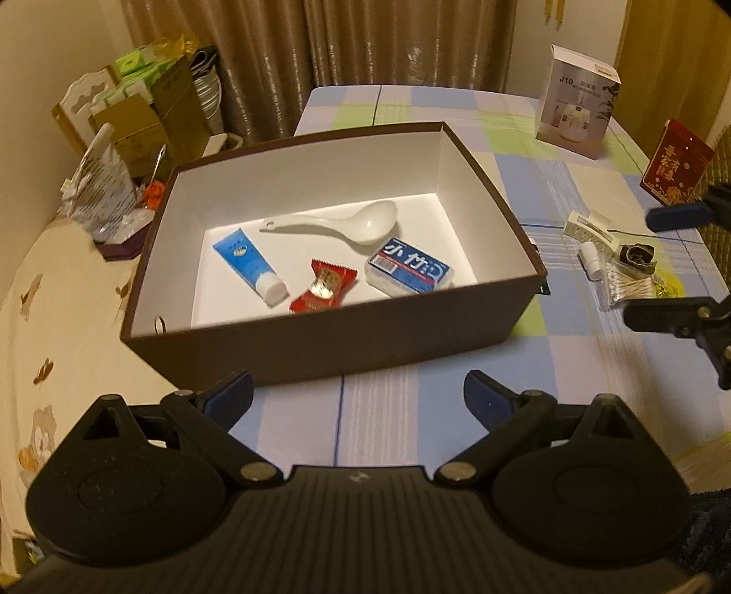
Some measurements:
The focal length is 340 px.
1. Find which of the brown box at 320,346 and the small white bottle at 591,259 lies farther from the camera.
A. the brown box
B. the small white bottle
B
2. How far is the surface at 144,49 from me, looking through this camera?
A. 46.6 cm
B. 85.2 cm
B
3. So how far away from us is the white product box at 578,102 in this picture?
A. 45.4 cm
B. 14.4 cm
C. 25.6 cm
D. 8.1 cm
A
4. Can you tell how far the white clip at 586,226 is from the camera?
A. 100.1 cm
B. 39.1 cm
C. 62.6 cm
B
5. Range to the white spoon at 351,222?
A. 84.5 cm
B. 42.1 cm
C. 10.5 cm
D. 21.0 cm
B
